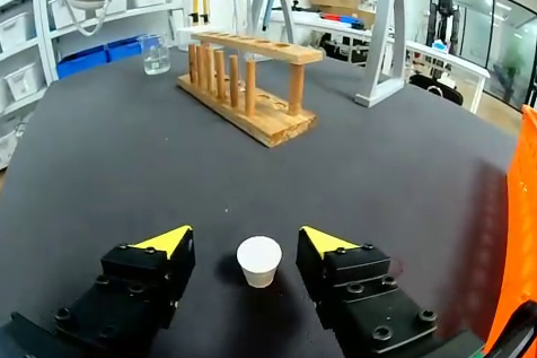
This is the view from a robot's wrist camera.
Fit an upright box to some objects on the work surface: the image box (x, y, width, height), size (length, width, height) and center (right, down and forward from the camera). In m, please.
1. small white cup: [237, 236, 45, 52], [0.021, 0.019, 0.026], [-0.004, 0.047, 0.121] m

